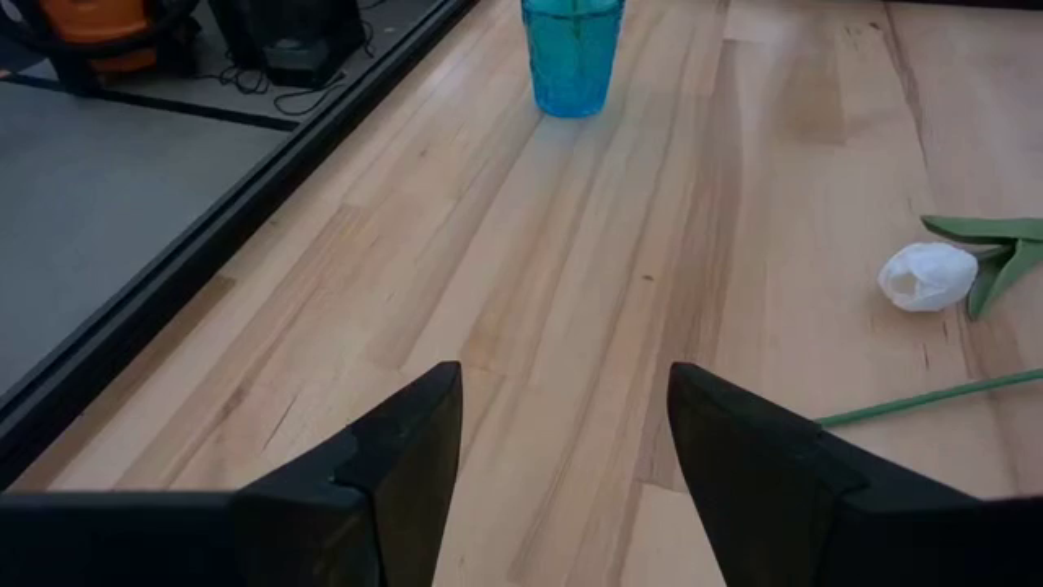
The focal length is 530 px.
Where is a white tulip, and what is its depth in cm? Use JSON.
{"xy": [929, 274], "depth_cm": 23.7}
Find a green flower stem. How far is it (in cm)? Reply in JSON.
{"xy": [897, 406], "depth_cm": 22.6}
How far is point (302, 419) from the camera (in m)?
0.236
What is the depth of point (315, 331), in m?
0.268
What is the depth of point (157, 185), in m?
1.738
